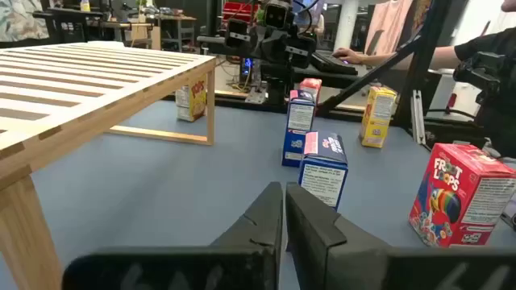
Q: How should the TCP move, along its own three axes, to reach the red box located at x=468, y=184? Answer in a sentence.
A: It's 19.9 cm to the right, 6.9 cm down and 13.6 cm forward in the gripper's frame.
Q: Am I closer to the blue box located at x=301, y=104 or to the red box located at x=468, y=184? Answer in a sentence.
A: Relative to the fingertips, the closer of the blue box located at x=301, y=104 and the red box located at x=468, y=184 is the red box.
